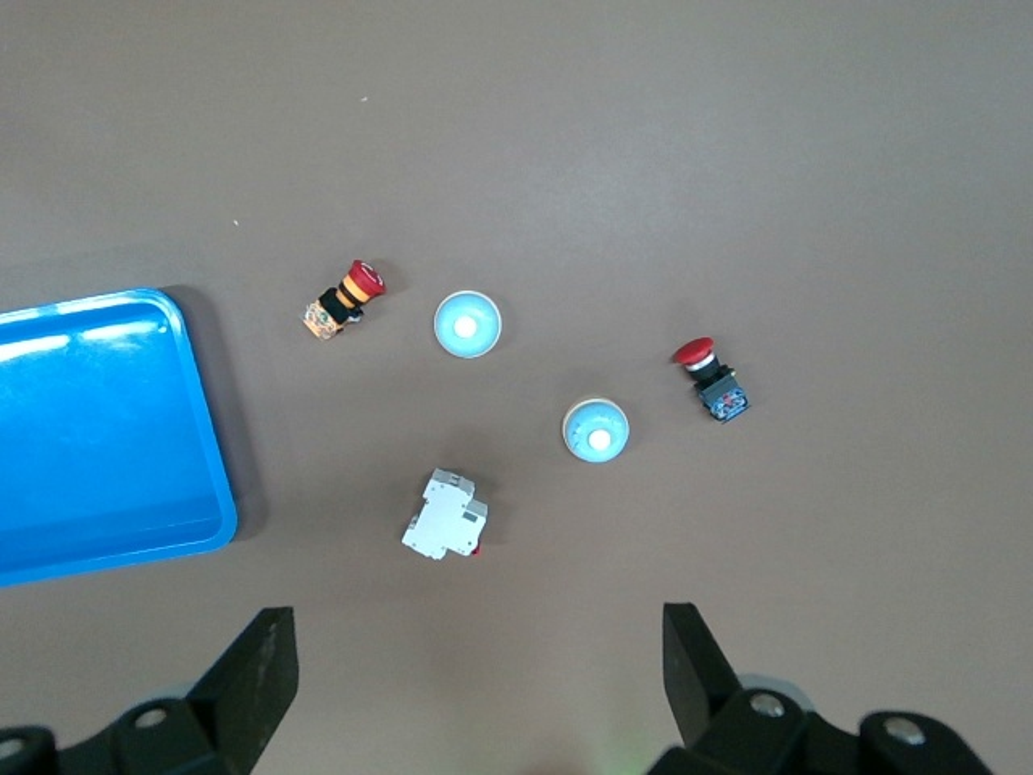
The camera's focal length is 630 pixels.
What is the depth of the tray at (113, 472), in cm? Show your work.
Real span ~ 26.0 cm
Edges: (75, 301), (121, 565)
Span in the image = sqrt((121 - 75)**2 + (565 - 301)**2) = 268 px
Distance from the camera = focal length * real span / span in the image = 630 * 26.0 / 268 = 61.1 cm
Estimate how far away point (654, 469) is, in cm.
62.8
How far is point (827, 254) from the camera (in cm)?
58.6
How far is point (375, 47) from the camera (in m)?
0.56
